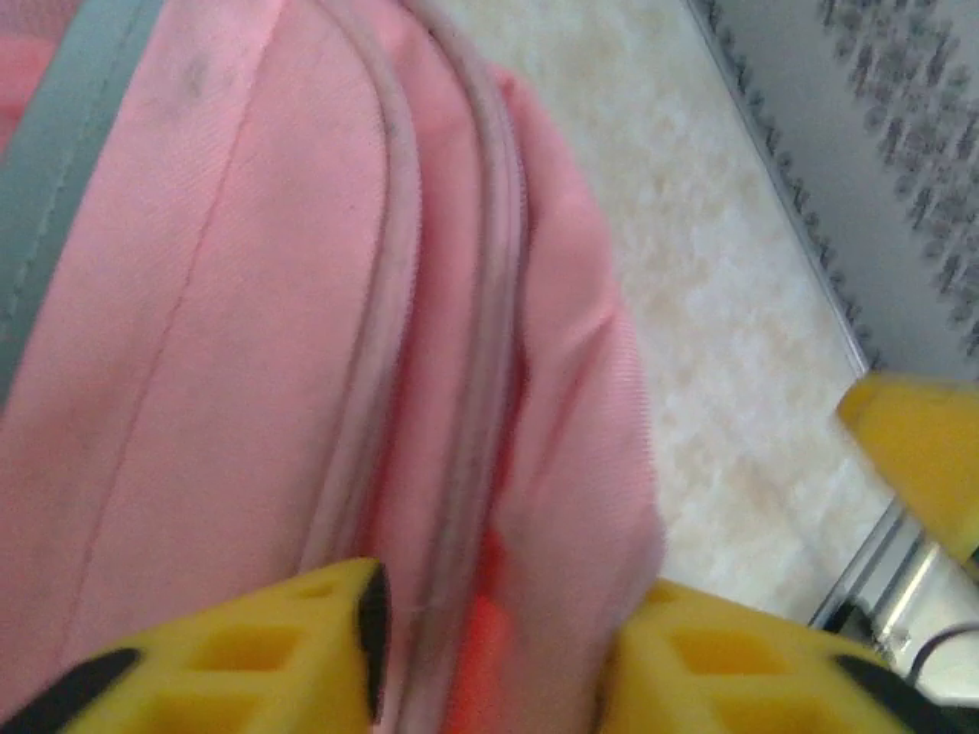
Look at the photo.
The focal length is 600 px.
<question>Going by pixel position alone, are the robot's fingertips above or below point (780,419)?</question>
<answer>below</answer>
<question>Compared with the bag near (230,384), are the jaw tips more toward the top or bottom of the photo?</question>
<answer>bottom</answer>
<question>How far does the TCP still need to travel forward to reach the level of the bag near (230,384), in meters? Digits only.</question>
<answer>0.040</answer>
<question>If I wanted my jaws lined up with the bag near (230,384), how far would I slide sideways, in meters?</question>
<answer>left by 0.052</answer>
